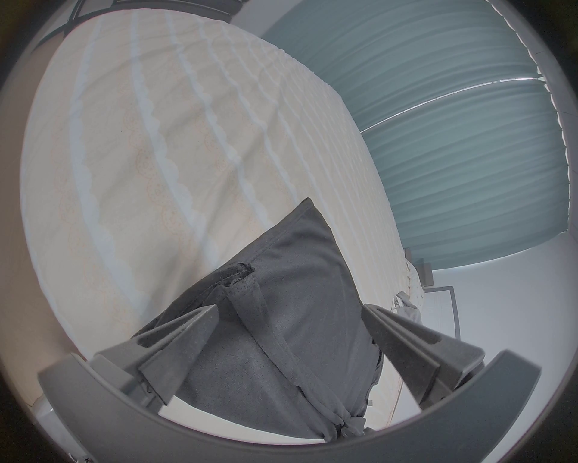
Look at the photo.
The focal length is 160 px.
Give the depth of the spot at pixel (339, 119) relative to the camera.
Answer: 61.7 centimetres
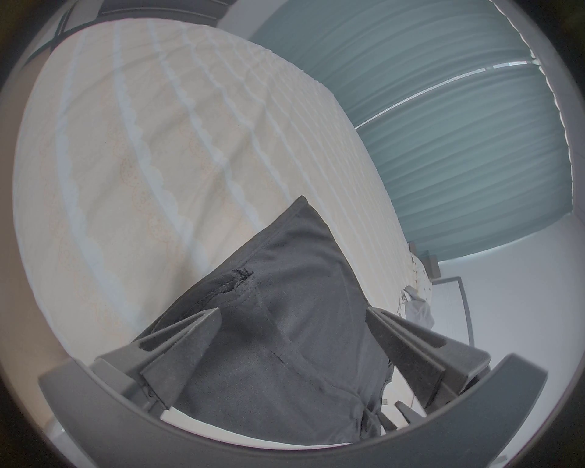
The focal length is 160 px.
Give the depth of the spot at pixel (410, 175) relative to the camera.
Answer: 121.5 centimetres
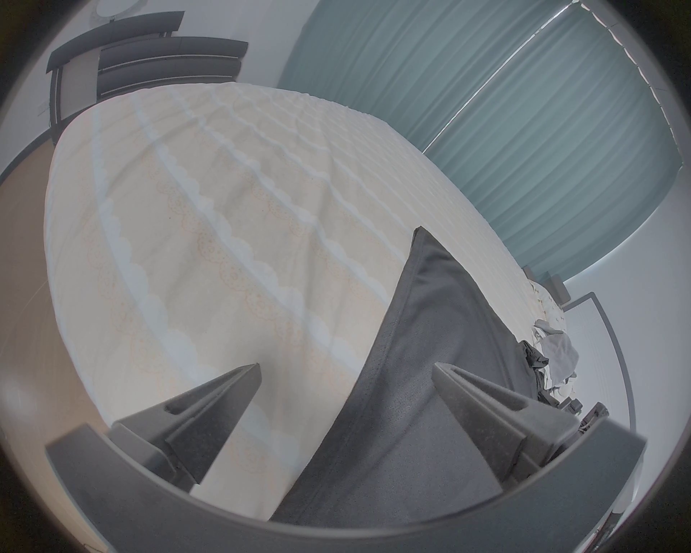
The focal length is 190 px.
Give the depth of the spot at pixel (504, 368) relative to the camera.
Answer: 25.1 centimetres
